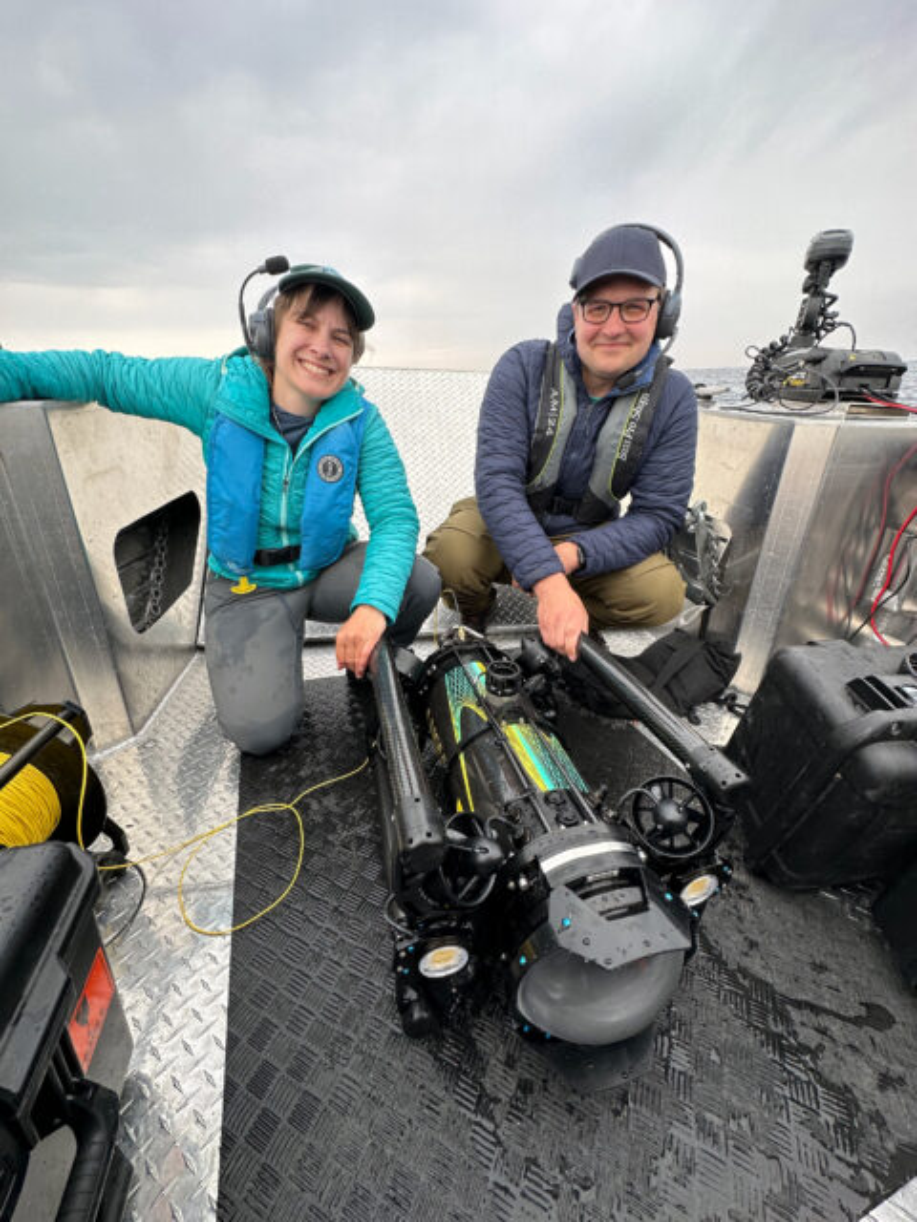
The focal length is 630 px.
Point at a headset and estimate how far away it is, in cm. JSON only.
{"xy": [667, 293], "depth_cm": 143.5}
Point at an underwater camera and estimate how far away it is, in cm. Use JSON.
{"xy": [539, 854], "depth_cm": 88.5}
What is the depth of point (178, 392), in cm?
137.6
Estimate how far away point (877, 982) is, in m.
1.13
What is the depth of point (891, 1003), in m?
1.10
